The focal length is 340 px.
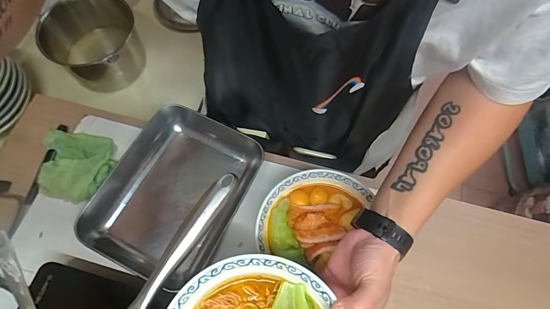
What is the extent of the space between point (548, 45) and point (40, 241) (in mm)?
670

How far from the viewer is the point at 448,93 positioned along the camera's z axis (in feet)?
1.27

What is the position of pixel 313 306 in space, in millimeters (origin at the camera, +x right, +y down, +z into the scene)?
(39, 155, 343)

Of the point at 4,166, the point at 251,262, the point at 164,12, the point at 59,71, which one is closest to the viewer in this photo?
the point at 251,262

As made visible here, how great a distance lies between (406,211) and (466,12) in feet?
0.66

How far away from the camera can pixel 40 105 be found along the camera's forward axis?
62.0 cm

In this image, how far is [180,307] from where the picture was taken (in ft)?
1.07

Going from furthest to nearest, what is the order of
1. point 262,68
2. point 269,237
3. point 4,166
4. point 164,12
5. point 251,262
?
point 164,12 → point 4,166 → point 269,237 → point 262,68 → point 251,262

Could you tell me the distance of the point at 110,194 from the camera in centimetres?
51.5

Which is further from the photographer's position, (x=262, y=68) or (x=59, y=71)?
(x=59, y=71)

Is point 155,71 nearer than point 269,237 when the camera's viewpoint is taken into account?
No

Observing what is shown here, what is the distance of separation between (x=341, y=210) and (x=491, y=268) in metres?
0.79

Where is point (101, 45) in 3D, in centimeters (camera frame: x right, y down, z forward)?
(-38.9, -24.5, 75.7)

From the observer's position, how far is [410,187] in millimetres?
373

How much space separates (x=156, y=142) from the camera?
563 millimetres

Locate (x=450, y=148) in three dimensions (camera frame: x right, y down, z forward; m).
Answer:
(0.190, -0.006, 0.365)

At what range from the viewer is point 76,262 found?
501 millimetres

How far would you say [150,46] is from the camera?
0.76 m

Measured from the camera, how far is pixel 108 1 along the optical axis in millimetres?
637

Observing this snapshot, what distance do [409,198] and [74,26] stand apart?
0.74 metres

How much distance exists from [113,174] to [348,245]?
36.5 centimetres

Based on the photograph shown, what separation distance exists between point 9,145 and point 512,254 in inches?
50.60
